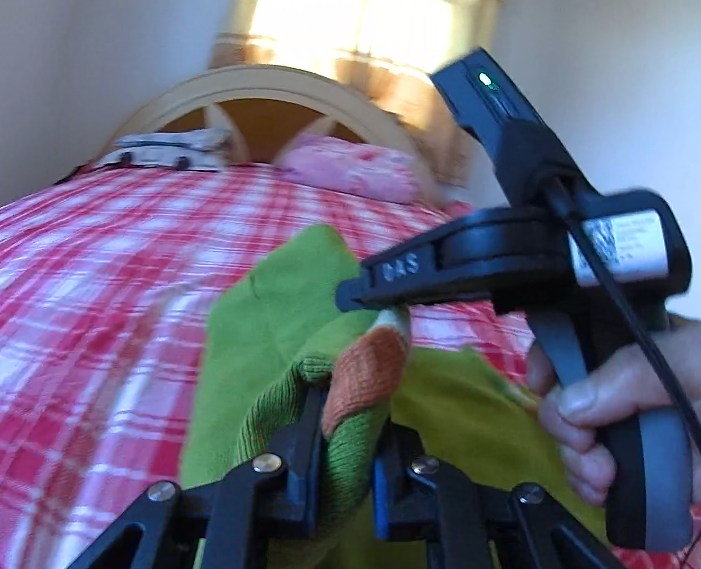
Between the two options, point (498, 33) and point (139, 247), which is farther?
point (498, 33)

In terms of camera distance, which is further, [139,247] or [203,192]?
[203,192]

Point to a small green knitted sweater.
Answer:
[267,320]

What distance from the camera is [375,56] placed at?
1.498 meters

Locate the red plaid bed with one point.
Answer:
(47, 293)

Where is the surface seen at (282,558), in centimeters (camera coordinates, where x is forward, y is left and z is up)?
(7.5, 2.0, -7.8)

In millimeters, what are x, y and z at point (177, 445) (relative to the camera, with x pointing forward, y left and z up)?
(202, 123, -112)

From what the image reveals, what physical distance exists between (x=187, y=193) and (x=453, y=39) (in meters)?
1.630

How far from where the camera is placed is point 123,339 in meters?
0.288

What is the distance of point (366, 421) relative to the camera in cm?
8.9

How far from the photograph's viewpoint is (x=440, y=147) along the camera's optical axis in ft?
5.718

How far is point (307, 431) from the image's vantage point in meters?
0.089

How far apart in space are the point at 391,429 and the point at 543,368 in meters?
0.059

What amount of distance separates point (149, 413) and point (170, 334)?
11.0 centimetres

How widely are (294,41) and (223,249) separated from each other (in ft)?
4.811

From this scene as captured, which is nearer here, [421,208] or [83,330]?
[83,330]

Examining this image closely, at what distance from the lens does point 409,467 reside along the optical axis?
76 millimetres

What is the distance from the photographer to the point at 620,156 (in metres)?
1.187

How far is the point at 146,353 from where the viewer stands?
0.922ft
